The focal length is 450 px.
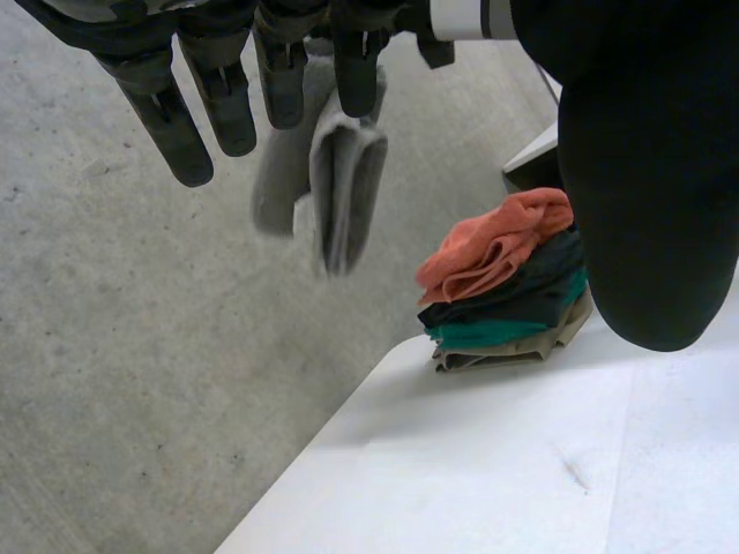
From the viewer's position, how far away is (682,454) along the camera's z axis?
0.348 m

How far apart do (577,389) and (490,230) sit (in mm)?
215

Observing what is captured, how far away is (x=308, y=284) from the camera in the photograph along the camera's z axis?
91.9cm

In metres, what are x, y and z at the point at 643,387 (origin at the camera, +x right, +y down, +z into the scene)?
(0.266, 0.104, 0.438)

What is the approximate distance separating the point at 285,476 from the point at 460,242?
0.467m

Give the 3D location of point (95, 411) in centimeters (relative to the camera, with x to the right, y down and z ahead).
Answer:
(-36.9, 17.5, 60.2)

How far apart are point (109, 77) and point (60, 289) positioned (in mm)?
387

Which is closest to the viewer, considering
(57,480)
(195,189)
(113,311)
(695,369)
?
(695,369)

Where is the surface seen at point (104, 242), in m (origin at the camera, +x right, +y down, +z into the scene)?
(-0.400, -0.057, 0.677)

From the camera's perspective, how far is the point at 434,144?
4.740ft

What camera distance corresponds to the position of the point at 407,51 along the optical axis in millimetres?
1514

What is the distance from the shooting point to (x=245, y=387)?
758 mm

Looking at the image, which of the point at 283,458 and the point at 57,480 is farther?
the point at 283,458

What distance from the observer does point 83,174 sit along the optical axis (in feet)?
2.250

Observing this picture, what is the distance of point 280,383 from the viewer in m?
0.804

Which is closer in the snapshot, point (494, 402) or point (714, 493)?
point (714, 493)

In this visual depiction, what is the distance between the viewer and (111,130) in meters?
0.737

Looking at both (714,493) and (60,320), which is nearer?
(714,493)

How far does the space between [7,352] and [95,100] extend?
1.385 ft

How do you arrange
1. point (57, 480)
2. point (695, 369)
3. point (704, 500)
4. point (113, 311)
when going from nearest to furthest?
1. point (704, 500)
2. point (695, 369)
3. point (57, 480)
4. point (113, 311)

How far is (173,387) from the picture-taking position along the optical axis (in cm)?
68.0

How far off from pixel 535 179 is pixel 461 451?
1553 mm

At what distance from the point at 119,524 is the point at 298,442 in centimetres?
29.2
